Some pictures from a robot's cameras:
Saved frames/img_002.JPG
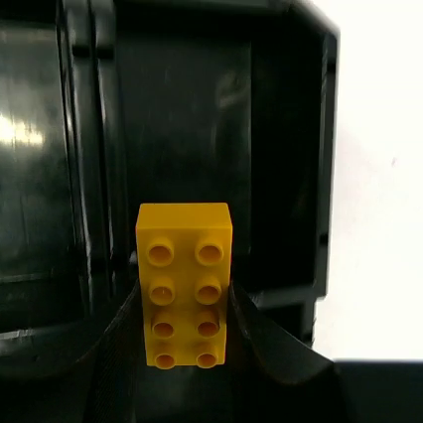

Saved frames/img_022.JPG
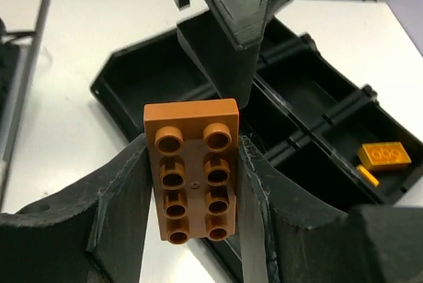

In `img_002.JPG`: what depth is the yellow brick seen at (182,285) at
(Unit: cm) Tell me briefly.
Approximately 13.4 centimetres.
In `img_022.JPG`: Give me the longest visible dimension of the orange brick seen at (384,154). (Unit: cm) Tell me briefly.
I'd guess 7.0 centimetres.
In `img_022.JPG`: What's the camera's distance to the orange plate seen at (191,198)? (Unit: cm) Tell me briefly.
That's 14.2 centimetres.
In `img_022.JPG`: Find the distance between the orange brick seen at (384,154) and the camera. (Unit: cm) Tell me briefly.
Approximately 50.9 centimetres.
